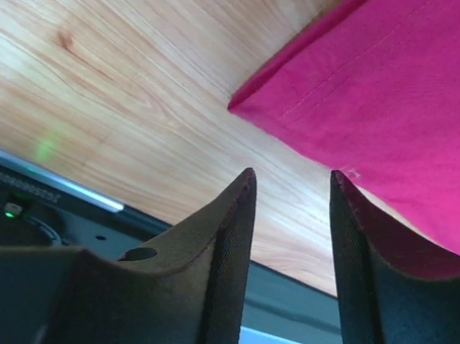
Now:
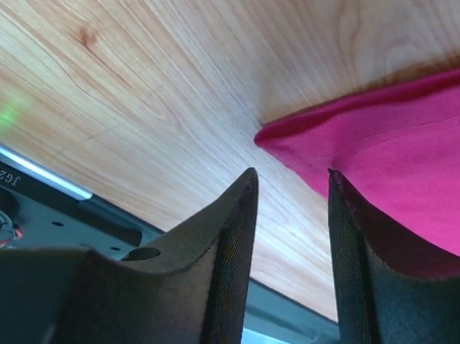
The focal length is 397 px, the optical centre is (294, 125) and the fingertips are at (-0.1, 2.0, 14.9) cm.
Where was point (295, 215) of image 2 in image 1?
[305, 191]
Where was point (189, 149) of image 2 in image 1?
[182, 134]
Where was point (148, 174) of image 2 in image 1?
[160, 172]
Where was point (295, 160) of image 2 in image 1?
[269, 121]
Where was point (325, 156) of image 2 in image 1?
[291, 108]
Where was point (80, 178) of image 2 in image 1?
[108, 188]
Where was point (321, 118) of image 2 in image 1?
[273, 71]
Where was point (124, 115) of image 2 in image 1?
[118, 111]
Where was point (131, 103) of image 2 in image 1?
[119, 97]
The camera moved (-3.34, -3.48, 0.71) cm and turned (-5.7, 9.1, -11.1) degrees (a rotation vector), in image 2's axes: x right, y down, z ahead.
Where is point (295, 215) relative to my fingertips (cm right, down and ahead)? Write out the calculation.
Same point in image 1: (305, 191)
Lens distortion: small
Without the rotation = (305, 191) rotated by (5.7, -9.1, 11.1) degrees = (233, 146)
Disparity in y = 146 - 215 = -69 px
Pixels from centre = 146 - 125 = 21 px
Depth = (focal length * move down - pixels from centre * move ahead) / disparity = (397 * (-3.48) - 21 * 0.71) / (-69) = (-1381.56 - 14.91) / (-69) = -1396.47 / (-69) = 20.2 cm
Right of the camera = (x - centre x) * depth / focal length = (295 - 294) * 20.2 / 397 = 0.1 cm
Down from the camera = (y - centre y) * depth / focal length = (215 - 125) * 20.2 / 397 = 4.6 cm
From the fingertips = (right, down, depth) - fingertips = (0.1, 4.6, 20.2) - (-0.1, 2.0, 14.9) = (0.2, 2.6, 5.3) cm
Between the fingers? no
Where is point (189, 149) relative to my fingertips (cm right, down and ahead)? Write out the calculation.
Same point in image 1: (182, 134)
Lens distortion: small
Without the rotation = (182, 134) rotated by (5.7, -9.1, 11.1) degrees = (114, 64)
Disparity in y = 64 - 149 = -85 px
Pixels from centre = 64 - 125 = -61 px
Depth = (focal length * move down - pixels from centre * move ahead) / disparity = (397 * (-3.48) - (-61) * 0.71) / (-85) = (-1381.56 - (-43.31)) / (-85) = -1338.25 / (-85) = 15.7 cm
Right of the camera = (x - centre x) * depth / focal length = (189 - 294) * 15.7 / 397 = -4.2 cm
Down from the camera = (y - centre y) * depth / focal length = (149 - 125) * 15.7 / 397 = 0.9 cm
From the fingertips = (right, down, depth) - fingertips = (-4.2, 0.9, 15.7) - (-0.1, 2.0, 14.9) = (-4.1, -1.1, 0.8) cm
Between the fingers? maybe
